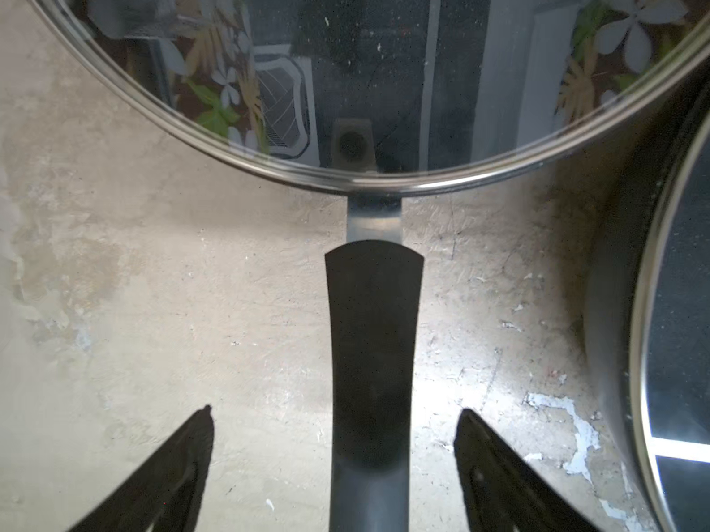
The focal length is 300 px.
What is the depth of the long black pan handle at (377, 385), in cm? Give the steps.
True span ≈ 2.8 cm
Edge pixels: (333, 385), (411, 385)
Span in the image = 411 − 333 = 78 px
Depth = focal length × true span / span in the image = 300 × 2.8 / 78 = 10.8 cm
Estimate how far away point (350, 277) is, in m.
0.108
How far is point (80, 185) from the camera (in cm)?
20.1
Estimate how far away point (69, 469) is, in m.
0.220
